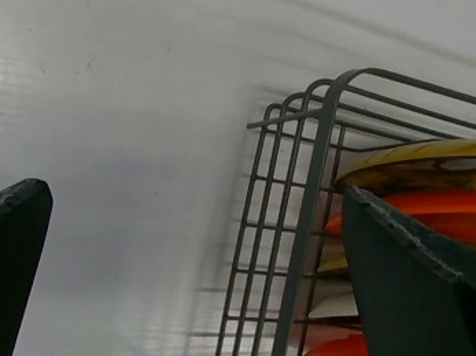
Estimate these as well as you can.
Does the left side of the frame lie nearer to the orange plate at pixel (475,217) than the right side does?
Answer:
No
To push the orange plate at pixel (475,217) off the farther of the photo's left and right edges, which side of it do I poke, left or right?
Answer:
Right
